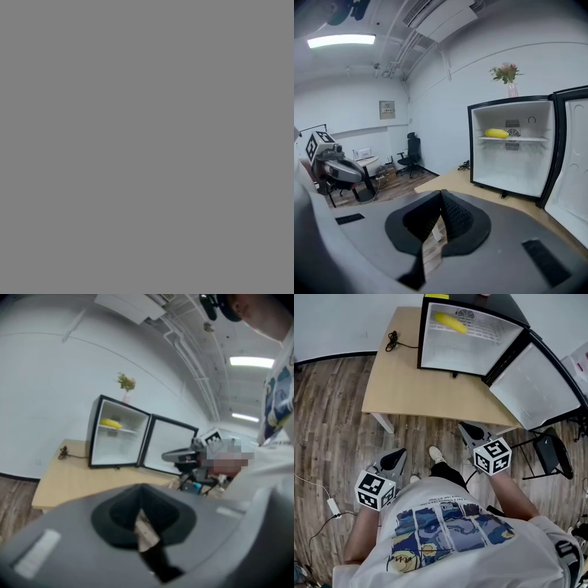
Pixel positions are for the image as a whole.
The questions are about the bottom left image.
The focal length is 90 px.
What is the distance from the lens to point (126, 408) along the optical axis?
549 millimetres

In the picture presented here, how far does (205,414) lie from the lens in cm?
382.9

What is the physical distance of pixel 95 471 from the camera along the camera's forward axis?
501mm

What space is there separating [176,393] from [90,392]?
6.415 feet

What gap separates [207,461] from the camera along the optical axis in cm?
21.8

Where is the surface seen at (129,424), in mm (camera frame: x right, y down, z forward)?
(-175, -161, 823)

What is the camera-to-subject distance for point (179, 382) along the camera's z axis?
2007mm

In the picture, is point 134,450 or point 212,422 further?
point 212,422

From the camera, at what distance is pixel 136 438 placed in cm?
76.6

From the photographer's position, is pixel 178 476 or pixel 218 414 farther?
pixel 218 414

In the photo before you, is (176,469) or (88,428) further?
(176,469)

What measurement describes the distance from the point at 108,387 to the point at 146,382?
702 millimetres

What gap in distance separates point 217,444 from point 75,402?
132.3cm

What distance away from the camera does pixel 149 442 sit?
0.68 meters

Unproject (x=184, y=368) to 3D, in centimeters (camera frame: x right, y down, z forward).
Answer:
(116.1, -215.4, 204.5)

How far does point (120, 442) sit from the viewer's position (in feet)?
2.65

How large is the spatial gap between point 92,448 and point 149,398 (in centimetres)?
139.1
